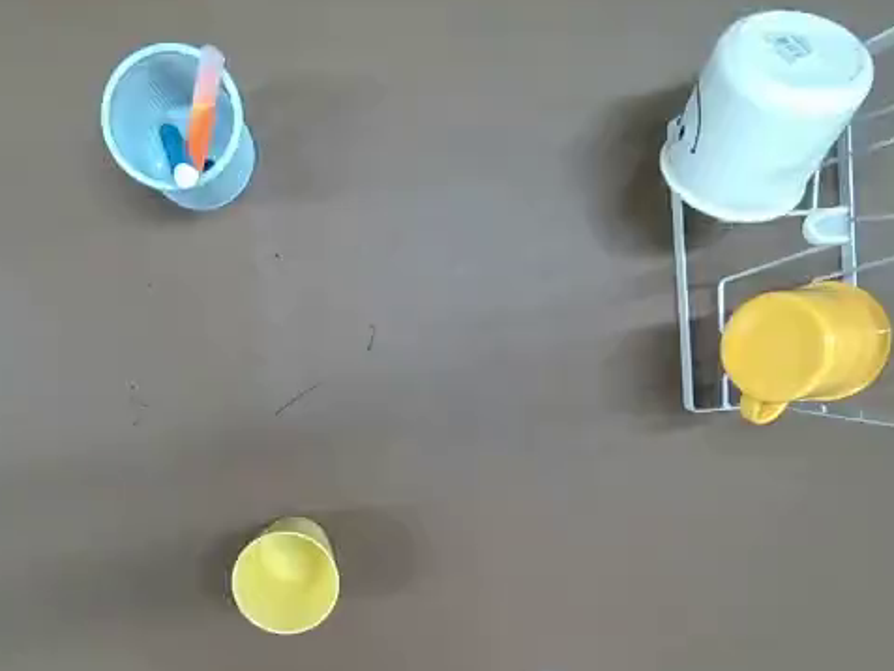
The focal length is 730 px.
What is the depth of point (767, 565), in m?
0.595
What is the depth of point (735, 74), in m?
0.404
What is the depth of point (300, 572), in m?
0.581
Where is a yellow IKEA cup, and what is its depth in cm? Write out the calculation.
Location: (814, 342)
Edge pixels: (727, 370), (887, 318)
Size in pixels = sqrt((887 - 727)**2 + (370 - 318)**2) = 168 px
Actual size ~ 9.8 cm
Distance = focal length * actual size / size in pixels = 730 * 9.8 / 168 = 42.6 cm
